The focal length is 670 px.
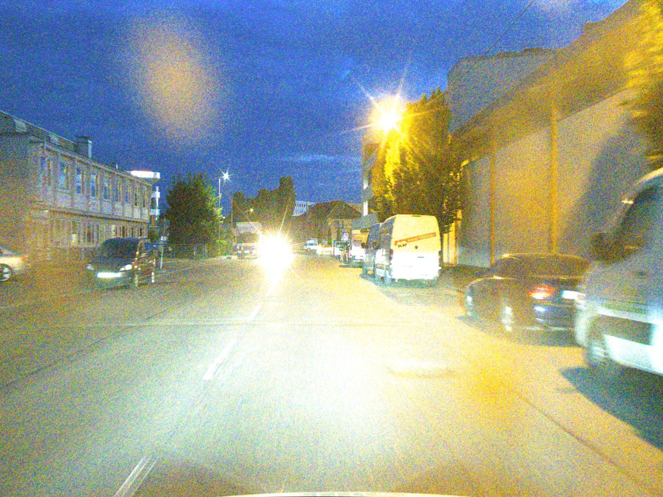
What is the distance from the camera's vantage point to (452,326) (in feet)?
41.4

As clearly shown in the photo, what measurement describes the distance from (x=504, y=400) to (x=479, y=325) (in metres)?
6.44

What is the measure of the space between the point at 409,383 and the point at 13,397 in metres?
4.07

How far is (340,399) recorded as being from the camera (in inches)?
256

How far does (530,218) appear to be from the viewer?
2880 centimetres

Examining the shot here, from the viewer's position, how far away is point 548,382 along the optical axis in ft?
24.8

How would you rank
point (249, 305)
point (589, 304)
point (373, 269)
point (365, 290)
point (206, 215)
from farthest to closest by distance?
point (206, 215) > point (373, 269) > point (365, 290) > point (249, 305) > point (589, 304)

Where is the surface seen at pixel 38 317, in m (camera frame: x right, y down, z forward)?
(-6.32, 1.41, 14.32)

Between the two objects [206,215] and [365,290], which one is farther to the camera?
[206,215]

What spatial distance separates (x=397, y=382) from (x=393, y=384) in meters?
0.16

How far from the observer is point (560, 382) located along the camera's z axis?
759cm

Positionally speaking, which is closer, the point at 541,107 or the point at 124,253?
the point at 124,253

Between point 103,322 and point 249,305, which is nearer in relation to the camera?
point 103,322

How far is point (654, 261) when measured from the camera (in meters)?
6.70

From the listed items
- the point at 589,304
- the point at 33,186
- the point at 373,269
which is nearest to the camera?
the point at 589,304

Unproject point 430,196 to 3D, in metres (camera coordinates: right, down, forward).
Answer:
(5.68, -2.87, 38.68)

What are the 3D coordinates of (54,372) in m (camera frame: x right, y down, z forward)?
(-3.28, 1.41, 7.85)

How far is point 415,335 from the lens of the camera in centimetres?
1114

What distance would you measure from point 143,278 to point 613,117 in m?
17.2

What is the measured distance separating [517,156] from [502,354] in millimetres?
22689

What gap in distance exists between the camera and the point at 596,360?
26.5 feet

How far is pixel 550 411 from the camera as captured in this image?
20.5 ft

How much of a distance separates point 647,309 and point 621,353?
0.82 meters
